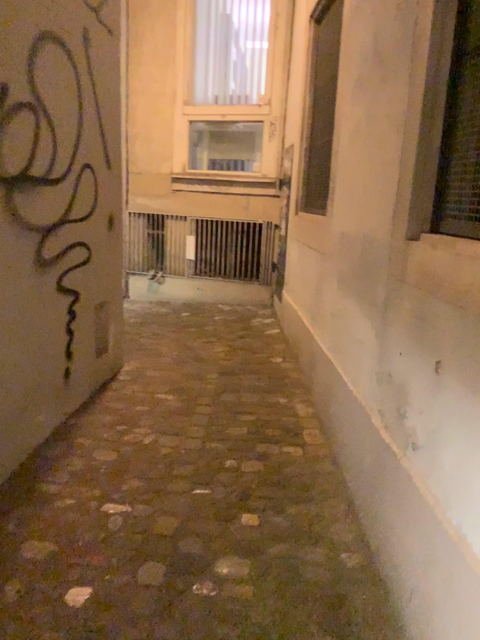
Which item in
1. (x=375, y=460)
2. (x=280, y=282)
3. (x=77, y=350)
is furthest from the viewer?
(x=280, y=282)

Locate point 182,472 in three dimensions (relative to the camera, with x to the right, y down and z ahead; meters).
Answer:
(-0.23, 0.66, 2.17)

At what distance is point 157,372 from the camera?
10.5 ft

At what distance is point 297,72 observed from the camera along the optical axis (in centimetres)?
428

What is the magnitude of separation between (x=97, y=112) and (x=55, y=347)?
3.93 ft

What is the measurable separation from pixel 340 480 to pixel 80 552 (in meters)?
1.01

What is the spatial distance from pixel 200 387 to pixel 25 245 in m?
1.29

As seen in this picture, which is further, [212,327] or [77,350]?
[212,327]

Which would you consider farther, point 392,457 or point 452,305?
point 392,457

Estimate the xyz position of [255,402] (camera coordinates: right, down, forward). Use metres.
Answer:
(0.09, 0.48, 2.81)

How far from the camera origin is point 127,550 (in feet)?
5.67

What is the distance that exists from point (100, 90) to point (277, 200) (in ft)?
7.39

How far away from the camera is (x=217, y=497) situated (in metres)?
2.02

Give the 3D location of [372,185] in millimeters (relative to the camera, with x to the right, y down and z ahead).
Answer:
(475, -456, 1880)

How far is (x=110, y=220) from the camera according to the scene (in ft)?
9.44

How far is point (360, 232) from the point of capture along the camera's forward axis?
201 centimetres

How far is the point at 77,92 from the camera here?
2438 millimetres

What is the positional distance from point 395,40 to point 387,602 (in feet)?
5.61

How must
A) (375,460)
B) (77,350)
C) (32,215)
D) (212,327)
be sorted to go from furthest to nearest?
(212,327) → (77,350) → (32,215) → (375,460)

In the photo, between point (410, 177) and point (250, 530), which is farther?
point (250, 530)

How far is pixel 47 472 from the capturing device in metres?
2.08

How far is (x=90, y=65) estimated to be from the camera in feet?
8.30

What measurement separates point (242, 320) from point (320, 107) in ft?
6.06
